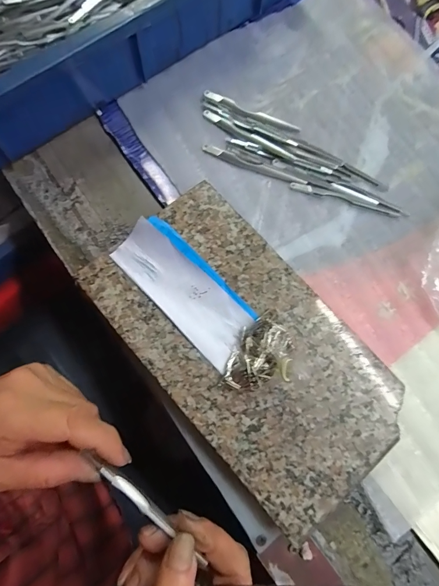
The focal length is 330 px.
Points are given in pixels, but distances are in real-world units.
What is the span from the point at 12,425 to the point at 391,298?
11.42 inches

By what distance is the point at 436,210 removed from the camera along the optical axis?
0.302 meters

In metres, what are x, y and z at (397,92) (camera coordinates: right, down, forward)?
(0.185, -0.208, 0.339)

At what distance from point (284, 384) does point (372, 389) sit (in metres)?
0.064

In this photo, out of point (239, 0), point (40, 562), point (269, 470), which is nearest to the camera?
point (269, 470)

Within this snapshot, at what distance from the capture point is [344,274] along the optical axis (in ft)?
0.941

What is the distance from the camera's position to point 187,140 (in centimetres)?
31.7

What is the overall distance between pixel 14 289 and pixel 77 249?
0.237 meters

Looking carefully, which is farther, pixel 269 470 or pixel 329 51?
pixel 329 51

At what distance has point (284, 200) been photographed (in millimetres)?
306

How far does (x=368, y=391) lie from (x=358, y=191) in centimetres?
18.2

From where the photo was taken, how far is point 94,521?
29.7 centimetres

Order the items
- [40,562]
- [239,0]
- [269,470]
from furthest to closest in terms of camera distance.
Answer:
[239,0], [40,562], [269,470]

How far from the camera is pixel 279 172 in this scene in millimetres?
309

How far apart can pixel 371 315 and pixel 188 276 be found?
6.24 inches

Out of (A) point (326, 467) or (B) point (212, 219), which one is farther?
(B) point (212, 219)

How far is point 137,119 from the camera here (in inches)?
12.72

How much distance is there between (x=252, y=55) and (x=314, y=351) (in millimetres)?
314

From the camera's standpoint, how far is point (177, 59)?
1.107ft

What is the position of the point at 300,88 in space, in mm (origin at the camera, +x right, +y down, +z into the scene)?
(84, -212, 339)

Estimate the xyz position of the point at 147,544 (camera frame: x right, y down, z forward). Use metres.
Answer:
(-0.042, 0.146, 0.189)

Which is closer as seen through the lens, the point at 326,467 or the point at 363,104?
the point at 326,467

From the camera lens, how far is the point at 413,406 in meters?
0.260
